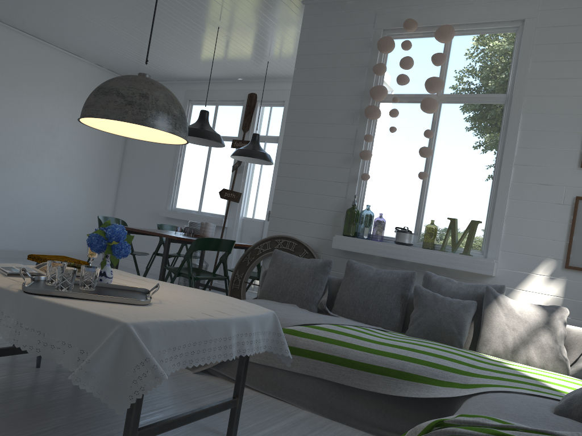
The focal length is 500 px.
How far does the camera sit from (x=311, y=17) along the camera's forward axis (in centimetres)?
542

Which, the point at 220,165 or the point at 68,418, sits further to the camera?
the point at 220,165

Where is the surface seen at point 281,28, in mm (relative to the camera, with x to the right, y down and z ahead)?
(-117, -2481, 6293)

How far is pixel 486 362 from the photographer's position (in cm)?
329

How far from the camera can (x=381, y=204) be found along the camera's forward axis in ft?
16.1

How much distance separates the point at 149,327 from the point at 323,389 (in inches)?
65.1

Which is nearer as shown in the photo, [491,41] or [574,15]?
[574,15]

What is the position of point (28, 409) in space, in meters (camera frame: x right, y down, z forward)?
(-1.42, 0.99, 2.73)

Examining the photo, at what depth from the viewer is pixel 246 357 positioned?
8.60ft

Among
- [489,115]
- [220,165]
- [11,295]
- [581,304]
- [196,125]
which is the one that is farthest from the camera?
[220,165]

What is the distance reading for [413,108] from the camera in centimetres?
483

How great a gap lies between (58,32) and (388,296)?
6.79 m

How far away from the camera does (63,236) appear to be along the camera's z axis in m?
9.25

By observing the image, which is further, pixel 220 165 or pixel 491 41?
pixel 220 165

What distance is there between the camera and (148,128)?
311 centimetres

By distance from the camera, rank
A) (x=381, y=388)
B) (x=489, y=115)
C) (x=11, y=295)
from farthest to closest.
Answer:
(x=489, y=115)
(x=381, y=388)
(x=11, y=295)

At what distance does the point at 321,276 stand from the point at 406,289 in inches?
29.0

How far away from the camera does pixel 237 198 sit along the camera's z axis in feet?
27.5

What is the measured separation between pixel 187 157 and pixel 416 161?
557cm

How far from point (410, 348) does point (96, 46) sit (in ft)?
24.2

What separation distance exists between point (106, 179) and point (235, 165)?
301 cm

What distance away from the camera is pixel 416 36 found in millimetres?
4872

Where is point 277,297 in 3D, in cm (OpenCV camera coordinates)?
(-12, 63, 449)
